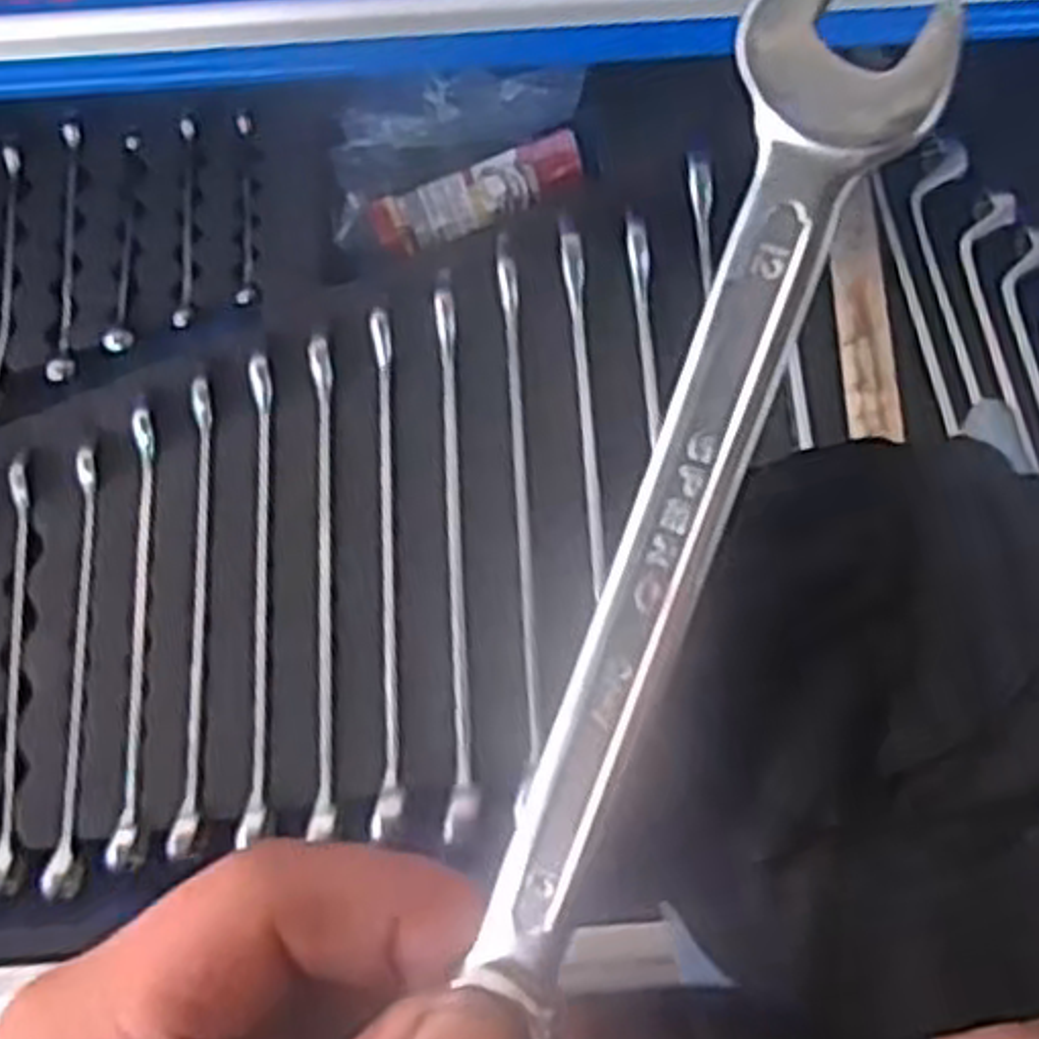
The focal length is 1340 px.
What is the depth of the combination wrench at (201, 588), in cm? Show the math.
Opposite edges: (207, 376), (183, 858)
Real size parallel to the image plane: about 19.6 cm
Size in the image = sqrt((207 - 183)^2 + (858 - 376)^2) = 483 px
Distance from the camera = focal length * real size / size in the image = 1340 * 19.6 / 483 = 54.4 cm
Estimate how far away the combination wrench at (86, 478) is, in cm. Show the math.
Opposite edges: (80, 445), (60, 900)
Real size parallel to the image plane: about 18.3 cm
Size in the image = sqrt((80 - 60)^2 + (900 - 445)^2) = 455 px
Distance from the camera = focal length * real size / size in the image = 1340 * 18.3 / 455 = 53.9 cm
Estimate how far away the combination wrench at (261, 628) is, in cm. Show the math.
Opposite edges: (264, 353), (251, 846)
Real size parallel to the image plane: about 20.1 cm
Size in the image = sqrt((264 - 251)^2 + (846 - 353)^2) = 493 px
Distance from the camera = focal length * real size / size in the image = 1340 * 20.1 / 493 = 54.6 cm
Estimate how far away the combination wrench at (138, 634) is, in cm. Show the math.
Opposite edges: (147, 404), (120, 871)
Real size parallel to the image plane: about 18.9 cm
Size in the image = sqrt((147 - 120)^2 + (871 - 404)^2) = 468 px
Distance from the camera = focal length * real size / size in the image = 1340 * 18.9 / 468 = 54.1 cm
